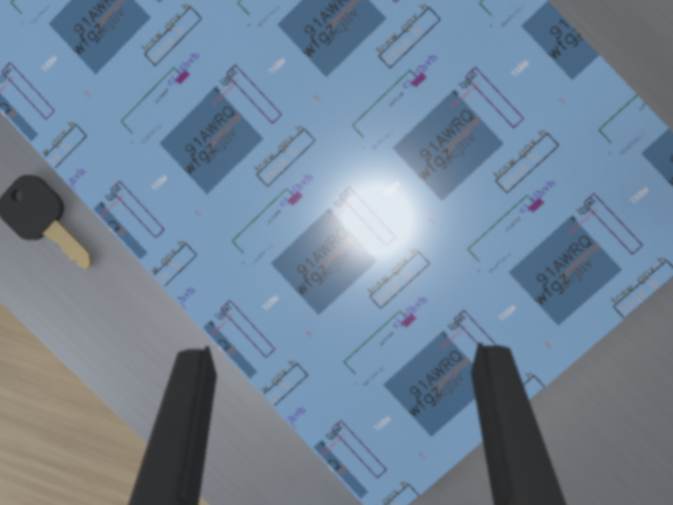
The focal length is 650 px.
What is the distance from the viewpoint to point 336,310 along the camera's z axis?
0.204 m

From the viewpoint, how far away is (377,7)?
0.660 ft

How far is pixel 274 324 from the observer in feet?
0.673

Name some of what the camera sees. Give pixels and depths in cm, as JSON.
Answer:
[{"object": "key", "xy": [39, 217], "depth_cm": 22.2}, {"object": "book", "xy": [344, 159], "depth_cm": 20.3}]

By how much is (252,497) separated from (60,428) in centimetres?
7.3

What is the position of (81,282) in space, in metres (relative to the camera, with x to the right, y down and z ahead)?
(-0.089, 0.010, 0.224)

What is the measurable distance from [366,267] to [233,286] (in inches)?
1.69

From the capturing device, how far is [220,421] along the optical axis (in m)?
0.221

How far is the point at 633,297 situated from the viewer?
19.6 cm

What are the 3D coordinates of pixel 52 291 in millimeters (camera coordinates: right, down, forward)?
(-100, 14, 225)

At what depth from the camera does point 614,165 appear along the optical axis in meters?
0.196

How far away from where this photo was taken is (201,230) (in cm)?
20.7

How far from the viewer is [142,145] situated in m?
0.208

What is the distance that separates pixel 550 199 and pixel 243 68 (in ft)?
0.339

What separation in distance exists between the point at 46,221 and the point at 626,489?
21.4cm
